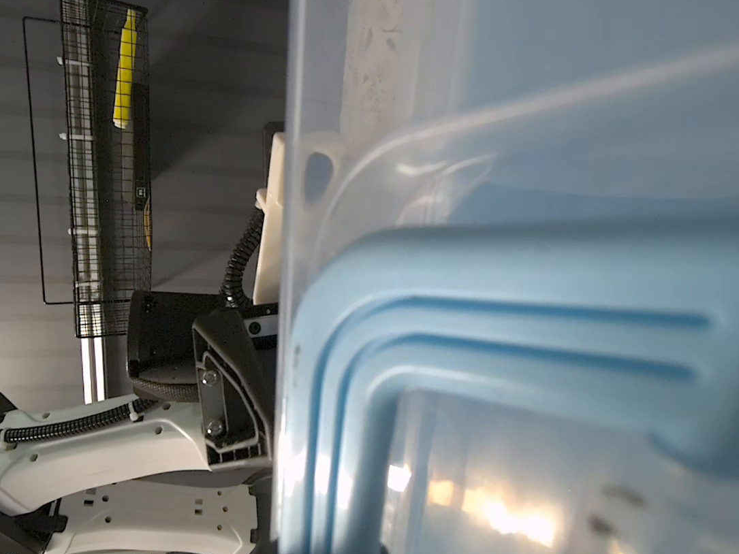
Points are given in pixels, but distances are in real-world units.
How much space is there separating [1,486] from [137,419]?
107 millimetres

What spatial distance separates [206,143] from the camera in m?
0.682

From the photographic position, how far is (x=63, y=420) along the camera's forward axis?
0.318 m

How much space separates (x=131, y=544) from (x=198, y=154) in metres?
0.499

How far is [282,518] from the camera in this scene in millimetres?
72

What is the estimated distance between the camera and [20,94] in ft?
1.975

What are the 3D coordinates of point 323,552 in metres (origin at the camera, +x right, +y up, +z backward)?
(-0.008, -0.041, -0.069)

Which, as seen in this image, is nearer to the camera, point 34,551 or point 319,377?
point 319,377

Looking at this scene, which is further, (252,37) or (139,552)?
(252,37)

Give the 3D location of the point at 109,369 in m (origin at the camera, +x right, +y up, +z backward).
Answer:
(-0.421, -0.141, -0.695)

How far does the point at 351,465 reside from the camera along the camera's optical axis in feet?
0.224

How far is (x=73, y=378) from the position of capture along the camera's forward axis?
69.1 centimetres

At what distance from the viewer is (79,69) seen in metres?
0.585

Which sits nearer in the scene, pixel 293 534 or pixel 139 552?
pixel 293 534

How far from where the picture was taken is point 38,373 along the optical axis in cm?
67.3

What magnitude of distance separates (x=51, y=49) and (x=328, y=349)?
2.444 feet

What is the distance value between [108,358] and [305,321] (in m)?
0.751
